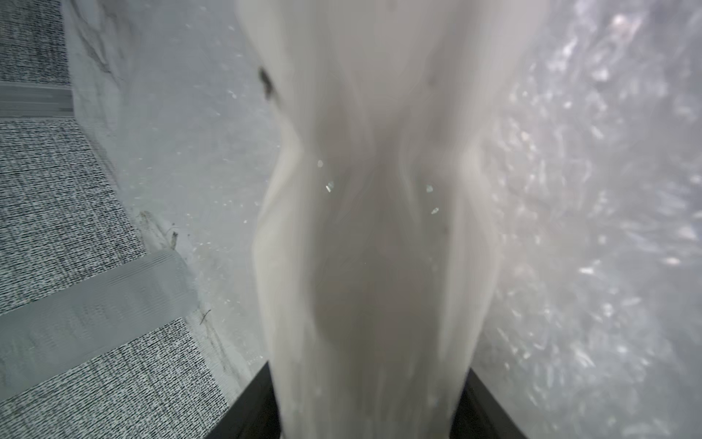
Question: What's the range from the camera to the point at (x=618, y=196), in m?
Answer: approximately 0.068 m

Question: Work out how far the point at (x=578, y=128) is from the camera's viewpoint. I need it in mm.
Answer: approximately 68 mm

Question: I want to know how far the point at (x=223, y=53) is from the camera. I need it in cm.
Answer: approximately 13.8 cm

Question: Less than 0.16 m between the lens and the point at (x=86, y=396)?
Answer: no

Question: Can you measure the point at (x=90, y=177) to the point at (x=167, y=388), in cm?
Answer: approximately 33.4 cm

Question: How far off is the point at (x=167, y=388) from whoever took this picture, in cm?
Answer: approximately 39.0 cm

